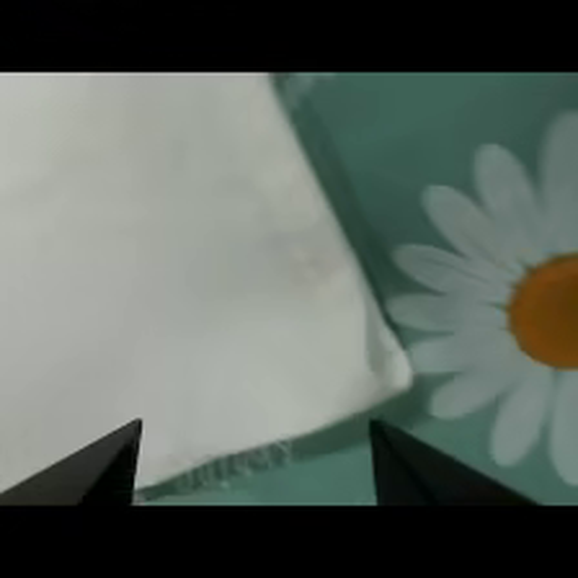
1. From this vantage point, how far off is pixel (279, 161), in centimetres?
I'd say 23.1 cm.
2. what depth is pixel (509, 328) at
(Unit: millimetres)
Approximately 200 mm.
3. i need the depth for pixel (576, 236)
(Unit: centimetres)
It's roughly 17.9 cm from the lens.
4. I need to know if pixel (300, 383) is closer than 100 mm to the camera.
No.
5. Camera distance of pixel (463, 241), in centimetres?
20.0 cm.
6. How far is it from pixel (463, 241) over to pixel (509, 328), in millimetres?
roughly 34 mm
